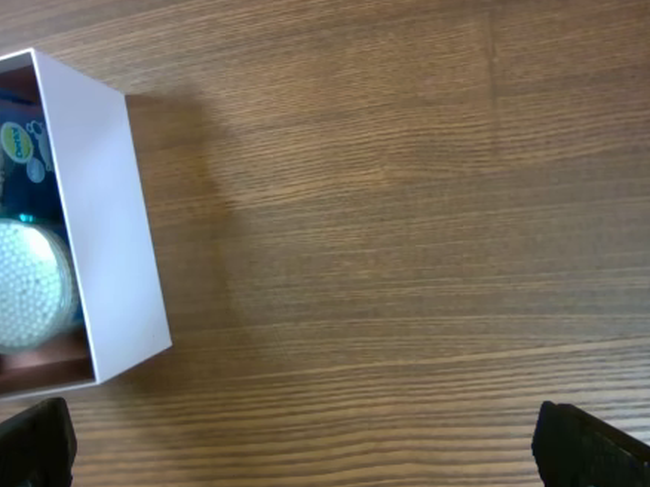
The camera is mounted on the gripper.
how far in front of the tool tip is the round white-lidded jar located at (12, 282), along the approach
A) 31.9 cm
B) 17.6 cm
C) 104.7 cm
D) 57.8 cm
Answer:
B)
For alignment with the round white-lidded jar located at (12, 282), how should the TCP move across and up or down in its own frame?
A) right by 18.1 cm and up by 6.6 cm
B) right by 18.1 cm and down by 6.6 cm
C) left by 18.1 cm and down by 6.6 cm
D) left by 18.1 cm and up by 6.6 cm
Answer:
C)
